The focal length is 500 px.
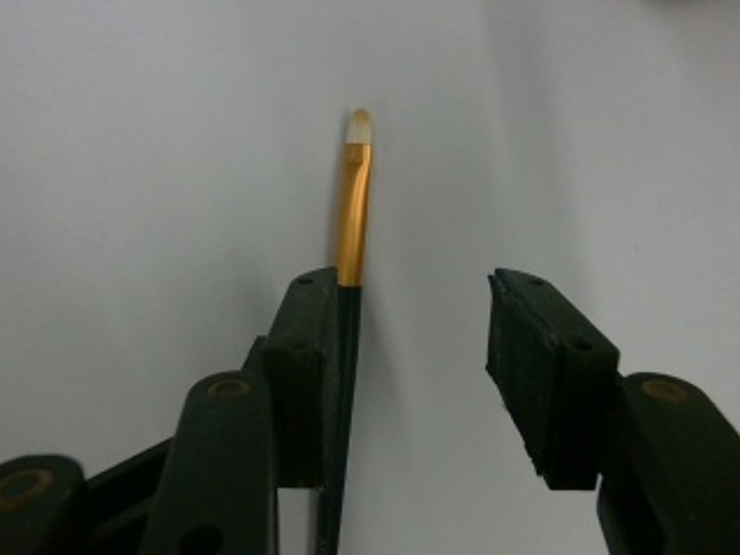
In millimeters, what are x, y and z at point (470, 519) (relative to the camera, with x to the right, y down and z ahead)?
(31, 75, 155)

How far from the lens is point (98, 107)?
0.355ft

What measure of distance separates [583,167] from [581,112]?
0.016 metres

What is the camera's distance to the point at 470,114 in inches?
5.26

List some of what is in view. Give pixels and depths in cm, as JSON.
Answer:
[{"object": "paintbrush", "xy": [350, 232], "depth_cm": 12.4}]

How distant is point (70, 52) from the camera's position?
0.345 ft

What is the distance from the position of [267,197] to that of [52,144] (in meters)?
0.046

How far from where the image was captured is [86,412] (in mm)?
117

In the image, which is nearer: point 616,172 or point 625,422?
point 625,422

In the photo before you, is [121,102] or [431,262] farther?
[431,262]

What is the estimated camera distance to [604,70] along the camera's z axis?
14.4 cm

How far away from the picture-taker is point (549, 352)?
0.245ft

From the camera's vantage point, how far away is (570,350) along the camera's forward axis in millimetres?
72

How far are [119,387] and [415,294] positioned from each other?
7.7 centimetres

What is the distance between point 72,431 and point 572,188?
146mm

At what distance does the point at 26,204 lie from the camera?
10.7 cm

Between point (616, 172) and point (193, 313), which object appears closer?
point (193, 313)

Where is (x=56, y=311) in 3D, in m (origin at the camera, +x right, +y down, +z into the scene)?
(-0.070, 0.008, 0.112)
